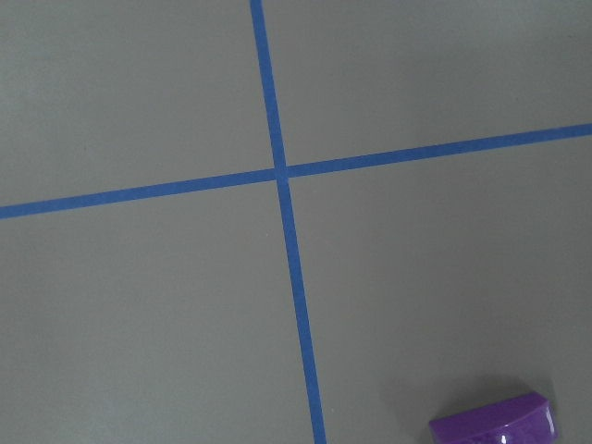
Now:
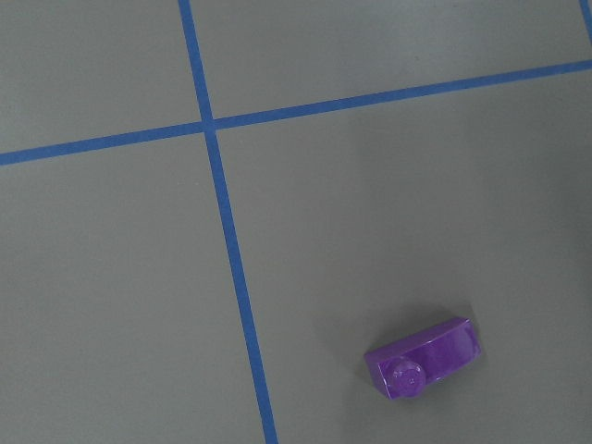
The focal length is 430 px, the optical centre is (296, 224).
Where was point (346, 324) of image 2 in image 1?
[413, 389]
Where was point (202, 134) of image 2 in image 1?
[274, 182]
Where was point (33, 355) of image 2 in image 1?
[105, 395]
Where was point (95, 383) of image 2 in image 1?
[162, 427]
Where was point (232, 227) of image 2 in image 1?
[301, 281]
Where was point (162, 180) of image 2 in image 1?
[232, 230]
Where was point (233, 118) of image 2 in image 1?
[307, 166]
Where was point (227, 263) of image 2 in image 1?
[293, 318]
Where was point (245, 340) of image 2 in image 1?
[308, 398]
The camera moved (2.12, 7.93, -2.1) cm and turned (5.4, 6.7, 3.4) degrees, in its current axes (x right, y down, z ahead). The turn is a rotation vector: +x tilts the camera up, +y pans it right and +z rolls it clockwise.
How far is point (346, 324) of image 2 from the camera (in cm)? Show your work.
Match in image 1: (413, 389)
Lens distortion: small
With the camera's turn undone = (413, 389) rotated by (-5.4, -6.7, -3.4) degrees = (375, 426)
Shift in y = 426 - 324 = 102 px
Pixels from centre = 426 - 224 = 202 px
Depth = (focal length × move down - pixels from centre × move ahead) / shift = (430 × 7.93 - 202 × (-2.1)) / 102 = (3409.9 - (-424.2)) / 102 = 3834.1 / 102 = 37.6 cm
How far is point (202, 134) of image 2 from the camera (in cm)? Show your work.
Match in image 1: (274, 182)
Lens distortion: small
With the camera's turn undone = (274, 182) rotated by (-5.4, -6.7, -3.4) degrees = (222, 225)
Shift in y = 225 - 134 = 91 px
Pixels from centre = 225 - 224 = 1 px
Depth = (focal length × move down - pixels from centre × move ahead) / shift = (430 × 7.93 - 1 × (-2.1)) / 91 = (3409.9 - (-2.1)) / 91 = 3412 / 91 = 37.5 cm
